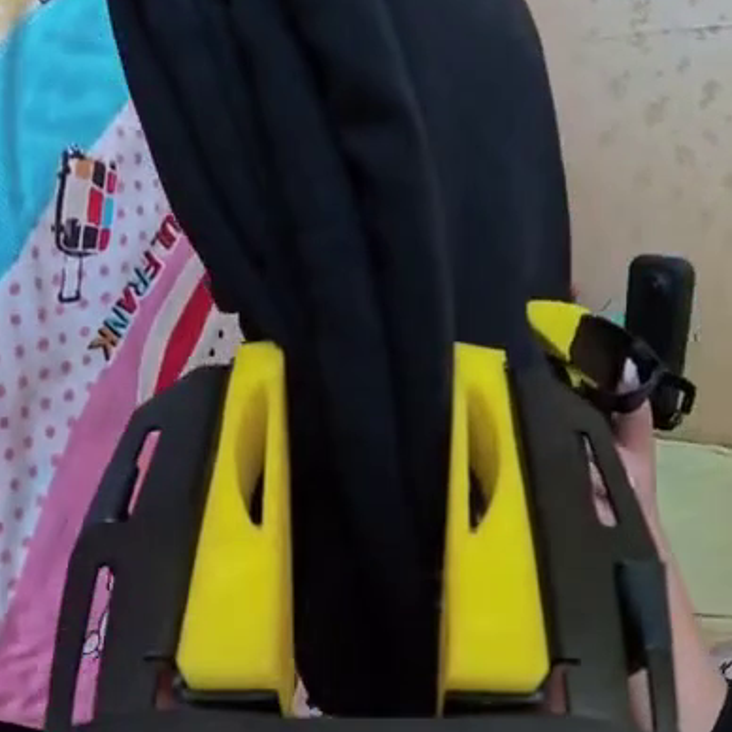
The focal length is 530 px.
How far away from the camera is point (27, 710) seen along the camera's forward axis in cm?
29.9

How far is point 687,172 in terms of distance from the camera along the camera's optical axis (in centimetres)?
129.6

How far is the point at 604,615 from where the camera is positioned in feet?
0.22

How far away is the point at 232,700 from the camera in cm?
6.1

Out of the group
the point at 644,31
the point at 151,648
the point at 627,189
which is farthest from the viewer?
the point at 627,189

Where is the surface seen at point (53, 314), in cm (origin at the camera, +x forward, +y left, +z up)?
(32.5, 21.3, 3.5)

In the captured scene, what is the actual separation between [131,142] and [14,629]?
0.36 meters

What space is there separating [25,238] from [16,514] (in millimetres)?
180

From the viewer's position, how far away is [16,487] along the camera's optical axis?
11.69 inches

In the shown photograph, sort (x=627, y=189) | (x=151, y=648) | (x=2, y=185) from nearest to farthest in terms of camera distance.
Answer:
(x=151, y=648)
(x=2, y=185)
(x=627, y=189)

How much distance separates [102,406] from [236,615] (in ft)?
1.13

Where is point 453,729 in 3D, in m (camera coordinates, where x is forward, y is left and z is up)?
(0.051, -0.010, -0.041)

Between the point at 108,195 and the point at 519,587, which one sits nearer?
the point at 519,587

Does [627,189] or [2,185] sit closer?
[2,185]

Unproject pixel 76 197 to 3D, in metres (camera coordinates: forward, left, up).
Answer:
(0.333, 0.206, 0.119)

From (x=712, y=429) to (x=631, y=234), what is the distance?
1.26 m

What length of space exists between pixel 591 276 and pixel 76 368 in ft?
5.82

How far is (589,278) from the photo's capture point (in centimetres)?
177.7

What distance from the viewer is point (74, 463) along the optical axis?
34.0 centimetres

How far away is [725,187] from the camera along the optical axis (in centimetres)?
127.7

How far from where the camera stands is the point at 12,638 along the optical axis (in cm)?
28.5

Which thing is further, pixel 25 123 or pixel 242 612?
pixel 25 123

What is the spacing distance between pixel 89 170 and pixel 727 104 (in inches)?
57.94
